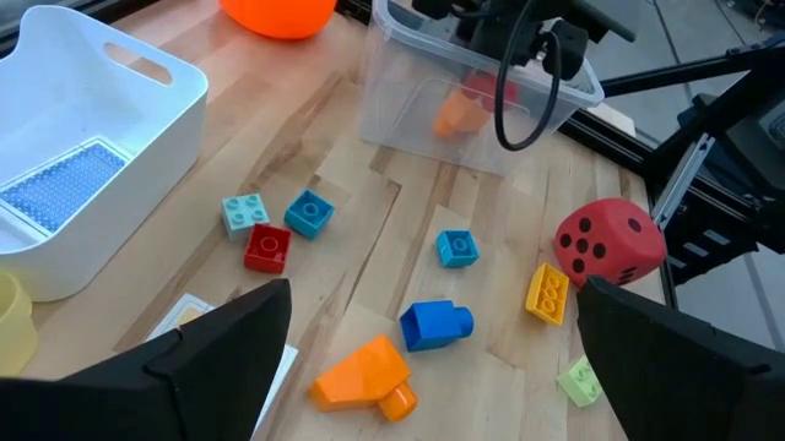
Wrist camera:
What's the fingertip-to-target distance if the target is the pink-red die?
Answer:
36.5 cm.
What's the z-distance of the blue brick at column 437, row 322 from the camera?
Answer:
32.6 cm.
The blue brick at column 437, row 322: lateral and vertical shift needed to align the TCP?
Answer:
Right by 2.3 cm, down by 13.1 cm.
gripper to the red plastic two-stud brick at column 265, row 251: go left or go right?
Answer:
Left.
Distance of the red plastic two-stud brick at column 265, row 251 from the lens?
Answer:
31.7 cm.
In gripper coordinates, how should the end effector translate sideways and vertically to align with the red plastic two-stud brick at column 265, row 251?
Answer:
Left by 11.5 cm, down by 7.3 cm.
